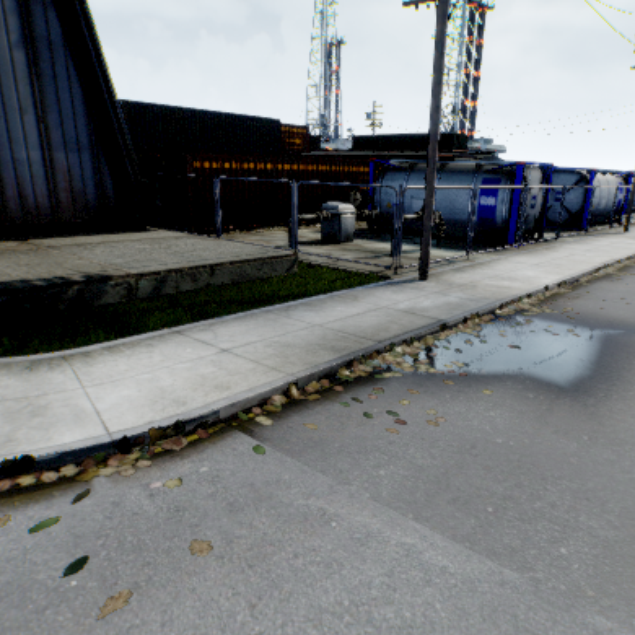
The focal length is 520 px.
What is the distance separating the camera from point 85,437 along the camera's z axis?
5.15 meters

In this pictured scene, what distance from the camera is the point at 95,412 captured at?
567 cm

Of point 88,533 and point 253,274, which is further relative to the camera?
point 253,274

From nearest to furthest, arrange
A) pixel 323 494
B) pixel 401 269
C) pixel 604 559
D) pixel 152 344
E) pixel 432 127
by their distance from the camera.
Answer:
pixel 604 559 → pixel 323 494 → pixel 152 344 → pixel 432 127 → pixel 401 269

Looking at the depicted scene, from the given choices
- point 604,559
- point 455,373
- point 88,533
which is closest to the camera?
point 604,559

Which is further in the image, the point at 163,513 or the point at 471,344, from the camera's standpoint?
the point at 471,344

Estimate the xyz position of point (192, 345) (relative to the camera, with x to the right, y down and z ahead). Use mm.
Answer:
(-1793, 443, 7816)

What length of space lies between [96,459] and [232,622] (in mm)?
2449

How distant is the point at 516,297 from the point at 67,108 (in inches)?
504

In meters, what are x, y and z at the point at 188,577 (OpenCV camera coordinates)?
(-0.89, 1.81, 3.59)

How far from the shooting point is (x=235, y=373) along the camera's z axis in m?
6.75

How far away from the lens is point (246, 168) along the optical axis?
70.1ft

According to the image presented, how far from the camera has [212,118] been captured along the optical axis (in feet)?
121

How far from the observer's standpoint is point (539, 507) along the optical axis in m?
4.25

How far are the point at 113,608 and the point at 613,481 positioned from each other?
4.31 m

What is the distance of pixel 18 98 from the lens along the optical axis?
14.3m

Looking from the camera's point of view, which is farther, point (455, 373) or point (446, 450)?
point (455, 373)

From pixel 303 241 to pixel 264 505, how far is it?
1561cm

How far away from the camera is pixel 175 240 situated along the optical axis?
15249mm

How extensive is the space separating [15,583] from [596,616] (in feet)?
12.7

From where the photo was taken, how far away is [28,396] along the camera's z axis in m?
6.09

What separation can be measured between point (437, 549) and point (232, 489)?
1.87 metres

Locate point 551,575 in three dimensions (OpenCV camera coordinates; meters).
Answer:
(1.68, 1.85, 3.48)
